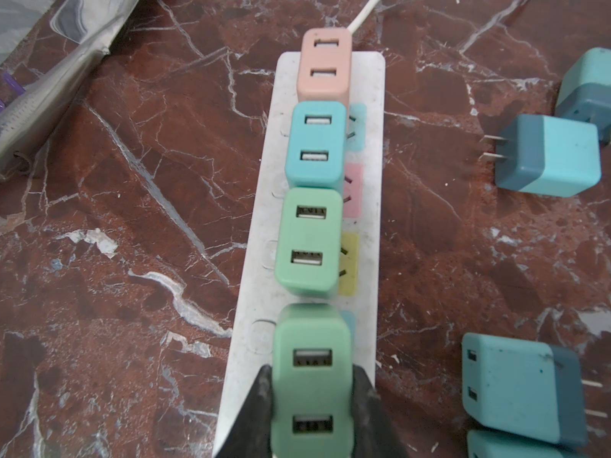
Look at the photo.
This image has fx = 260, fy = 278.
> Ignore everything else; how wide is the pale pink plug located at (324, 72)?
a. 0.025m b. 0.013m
a. 0.025m
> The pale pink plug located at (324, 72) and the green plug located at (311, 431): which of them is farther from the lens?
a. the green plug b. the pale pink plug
b. the pale pink plug
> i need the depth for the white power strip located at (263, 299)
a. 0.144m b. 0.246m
a. 0.144m
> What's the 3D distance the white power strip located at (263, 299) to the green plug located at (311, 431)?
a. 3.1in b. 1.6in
a. 3.1in
